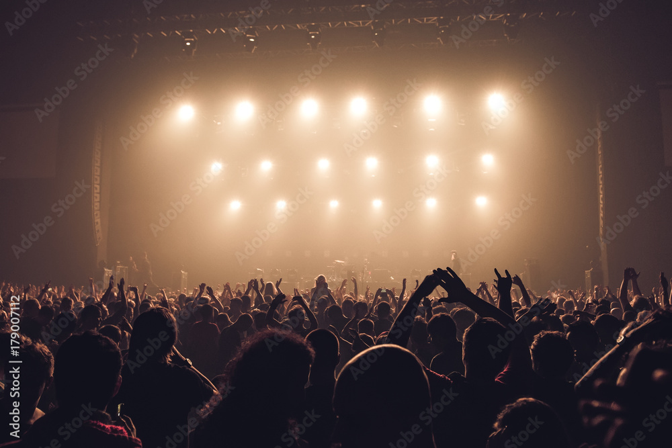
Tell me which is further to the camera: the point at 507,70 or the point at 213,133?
the point at 213,133

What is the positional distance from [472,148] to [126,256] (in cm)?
1585

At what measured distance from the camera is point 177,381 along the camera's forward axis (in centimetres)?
260

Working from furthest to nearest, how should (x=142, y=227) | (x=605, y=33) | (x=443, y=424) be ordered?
(x=142, y=227), (x=605, y=33), (x=443, y=424)

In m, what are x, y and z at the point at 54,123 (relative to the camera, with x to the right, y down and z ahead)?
(-10.72, -3.82, 18.14)

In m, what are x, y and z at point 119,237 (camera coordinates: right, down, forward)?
(-9.04, 0.56, 19.92)

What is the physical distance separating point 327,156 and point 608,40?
1251 centimetres

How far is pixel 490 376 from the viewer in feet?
7.69

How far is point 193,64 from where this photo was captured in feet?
64.7

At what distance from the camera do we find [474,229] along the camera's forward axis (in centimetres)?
2330

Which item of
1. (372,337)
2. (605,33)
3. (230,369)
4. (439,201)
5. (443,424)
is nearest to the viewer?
(230,369)

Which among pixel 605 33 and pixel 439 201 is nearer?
pixel 605 33

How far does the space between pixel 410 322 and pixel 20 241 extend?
20190 mm

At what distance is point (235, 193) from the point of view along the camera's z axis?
2455cm

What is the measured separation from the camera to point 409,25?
16.7 m

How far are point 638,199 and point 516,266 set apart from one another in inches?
246

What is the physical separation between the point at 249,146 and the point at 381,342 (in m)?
21.0

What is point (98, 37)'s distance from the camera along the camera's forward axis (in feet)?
54.8

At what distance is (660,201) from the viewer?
15820 mm

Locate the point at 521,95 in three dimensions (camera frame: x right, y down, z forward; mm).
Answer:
(7331, -5064, 18781)

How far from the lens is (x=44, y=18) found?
16219 mm

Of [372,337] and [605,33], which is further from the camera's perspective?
[605,33]

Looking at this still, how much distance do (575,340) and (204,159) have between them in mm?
20557
